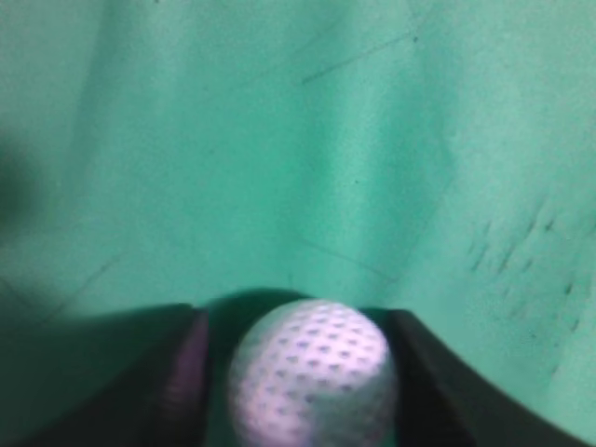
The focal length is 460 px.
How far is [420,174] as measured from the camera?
126mm

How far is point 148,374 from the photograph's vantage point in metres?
0.082

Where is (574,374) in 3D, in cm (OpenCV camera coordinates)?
(8.2, 5.0, 13.7)

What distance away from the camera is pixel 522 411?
6.9cm

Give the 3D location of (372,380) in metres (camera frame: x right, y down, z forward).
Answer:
(0.015, 0.036, 0.096)

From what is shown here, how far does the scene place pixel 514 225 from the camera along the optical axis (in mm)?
129

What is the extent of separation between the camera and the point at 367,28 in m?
0.119

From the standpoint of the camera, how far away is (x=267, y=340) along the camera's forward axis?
100 mm

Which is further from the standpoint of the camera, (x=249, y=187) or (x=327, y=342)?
(x=249, y=187)

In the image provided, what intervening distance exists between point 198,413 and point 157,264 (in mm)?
47

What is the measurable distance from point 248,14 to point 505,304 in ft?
0.352

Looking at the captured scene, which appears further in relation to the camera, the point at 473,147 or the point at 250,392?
the point at 473,147

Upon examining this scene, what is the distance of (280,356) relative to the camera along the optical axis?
97 millimetres

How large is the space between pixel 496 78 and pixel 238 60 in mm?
68

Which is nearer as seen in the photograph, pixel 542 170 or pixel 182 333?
pixel 182 333

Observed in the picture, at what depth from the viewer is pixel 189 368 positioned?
88mm
